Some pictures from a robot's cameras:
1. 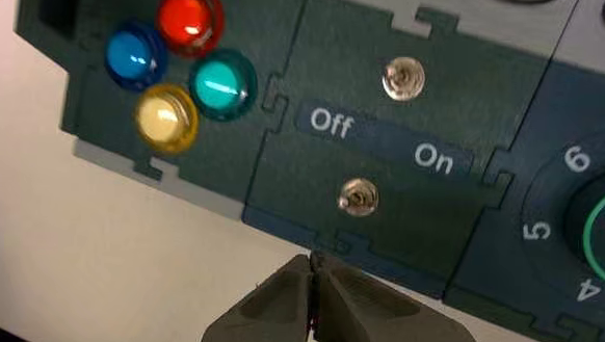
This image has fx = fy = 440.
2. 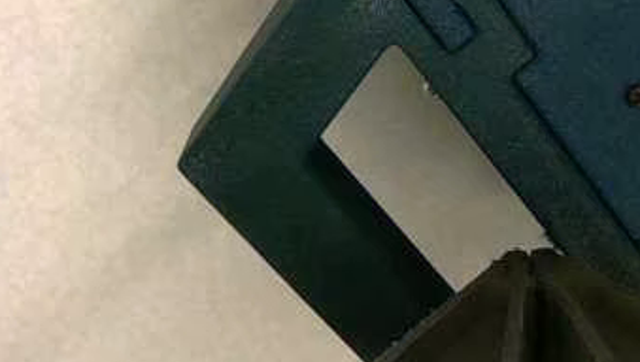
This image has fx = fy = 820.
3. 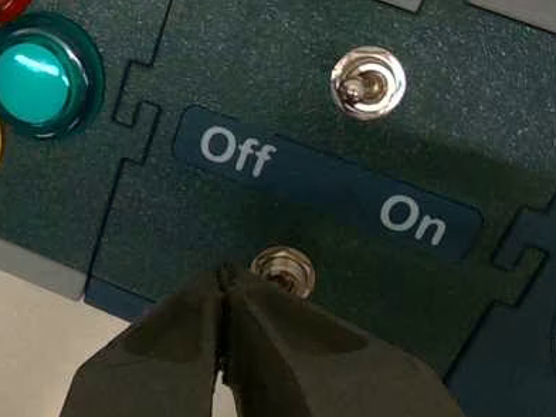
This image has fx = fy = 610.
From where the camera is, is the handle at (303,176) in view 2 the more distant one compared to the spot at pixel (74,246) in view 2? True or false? False.
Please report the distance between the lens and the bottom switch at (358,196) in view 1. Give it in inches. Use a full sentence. The camera sees the bottom switch at (358,196) in view 1 at a depth of 7.8 inches.
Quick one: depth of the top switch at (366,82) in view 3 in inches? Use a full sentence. In camera coordinates, the top switch at (366,82) in view 3 has a depth of 5.7 inches.
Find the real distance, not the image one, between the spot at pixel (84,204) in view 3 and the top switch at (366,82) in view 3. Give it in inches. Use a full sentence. The segment joining the spot at pixel (84,204) in view 3 and the top switch at (366,82) in view 3 has a length of 3.2 inches.
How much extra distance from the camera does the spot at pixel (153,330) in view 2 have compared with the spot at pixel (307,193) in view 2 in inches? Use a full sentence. The range offset of the spot at pixel (153,330) in view 2 beyond the spot at pixel (307,193) in view 2 is 4.1 inches.
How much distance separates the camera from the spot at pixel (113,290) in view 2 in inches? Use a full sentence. From the lens, the spot at pixel (113,290) in view 2 is about 8.9 inches away.
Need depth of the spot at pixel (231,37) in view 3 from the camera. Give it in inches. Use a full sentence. The picture puts the spot at pixel (231,37) in view 3 at a depth of 5.6 inches.
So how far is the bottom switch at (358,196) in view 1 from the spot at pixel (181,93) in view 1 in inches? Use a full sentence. In the real scene, the bottom switch at (358,196) in view 1 and the spot at pixel (181,93) in view 1 are separated by 3.8 inches, point to point.
